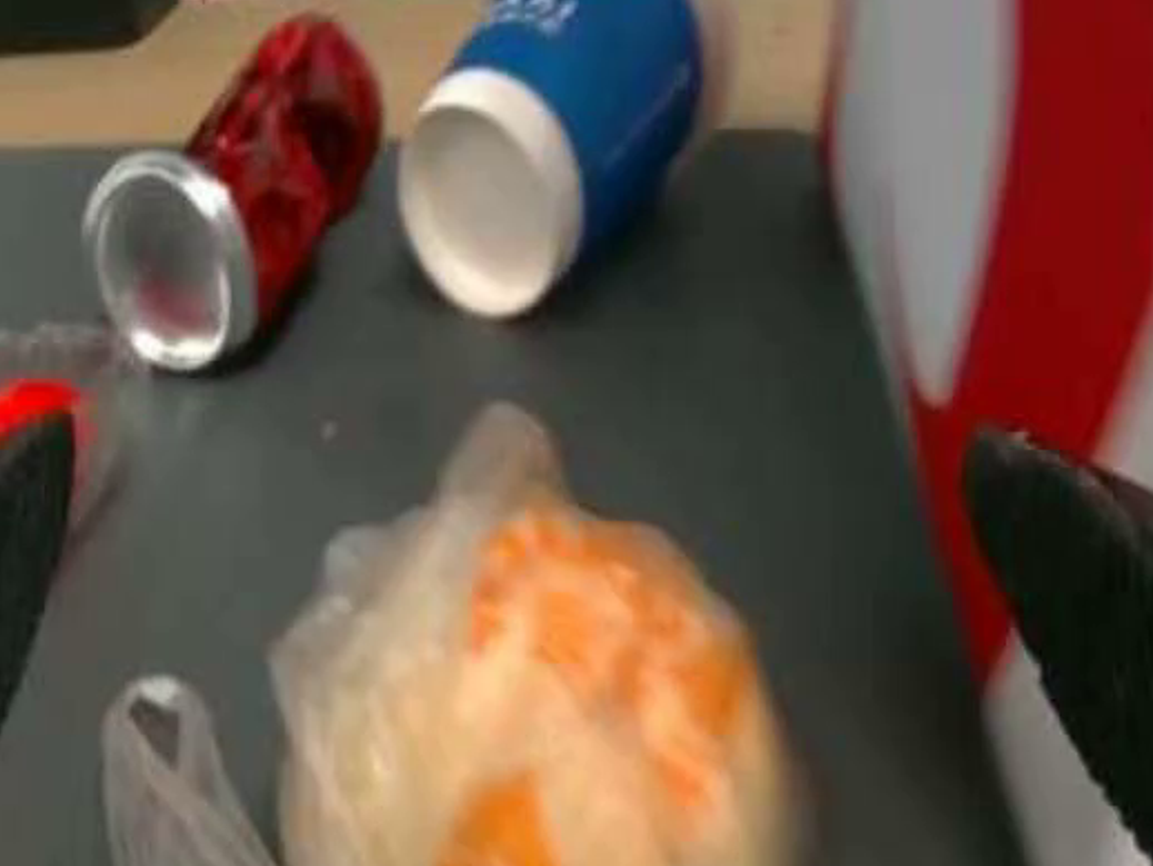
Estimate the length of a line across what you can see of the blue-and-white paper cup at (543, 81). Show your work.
True size ≈ 8.5 cm
Opposite edges: (465, 40), (681, 154)
Size in the image = √((681 − 465)² + (154 − 40)²) = 244 px
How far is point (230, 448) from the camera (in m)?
0.303
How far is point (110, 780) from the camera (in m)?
0.210
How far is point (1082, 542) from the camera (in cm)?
9.9
